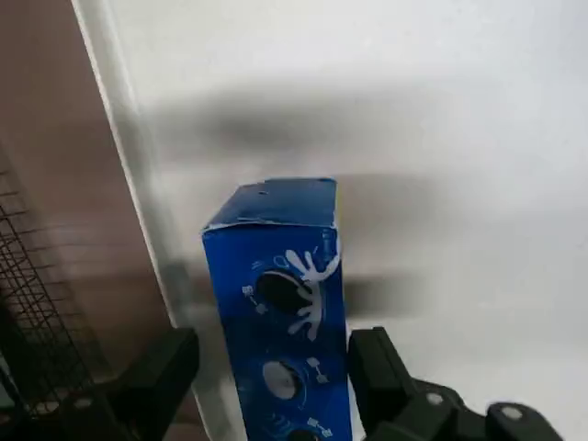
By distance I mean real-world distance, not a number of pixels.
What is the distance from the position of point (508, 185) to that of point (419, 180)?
0.042 metres

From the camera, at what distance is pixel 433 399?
91 mm

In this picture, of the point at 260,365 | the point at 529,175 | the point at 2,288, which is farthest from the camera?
the point at 2,288

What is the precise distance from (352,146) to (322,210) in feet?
0.180

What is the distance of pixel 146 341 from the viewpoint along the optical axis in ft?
0.799

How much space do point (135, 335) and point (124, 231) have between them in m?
0.079

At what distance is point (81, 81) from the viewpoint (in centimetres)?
18.2

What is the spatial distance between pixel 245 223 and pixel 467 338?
0.158 m

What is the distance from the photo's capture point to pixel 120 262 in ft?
0.725

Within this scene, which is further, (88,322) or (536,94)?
(88,322)

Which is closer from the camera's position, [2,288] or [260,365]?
[260,365]

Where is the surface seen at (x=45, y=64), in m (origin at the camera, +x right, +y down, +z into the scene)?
(-0.129, -0.082, 0.181)

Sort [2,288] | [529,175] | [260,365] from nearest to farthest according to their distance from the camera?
[260,365]
[529,175]
[2,288]

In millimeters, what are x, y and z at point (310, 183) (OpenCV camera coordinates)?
(7, -20, 175)

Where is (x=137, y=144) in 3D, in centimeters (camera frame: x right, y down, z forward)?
(-8.5, -4.3, 18.9)

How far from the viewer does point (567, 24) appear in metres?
0.145

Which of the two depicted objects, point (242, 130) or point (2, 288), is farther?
point (2, 288)

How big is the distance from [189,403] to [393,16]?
0.277m

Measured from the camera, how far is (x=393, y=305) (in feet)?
0.672

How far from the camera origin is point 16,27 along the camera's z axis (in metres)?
0.176

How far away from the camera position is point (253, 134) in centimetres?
17.9

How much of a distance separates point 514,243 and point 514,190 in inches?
1.12

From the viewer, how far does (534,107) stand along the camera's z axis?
0.157 metres
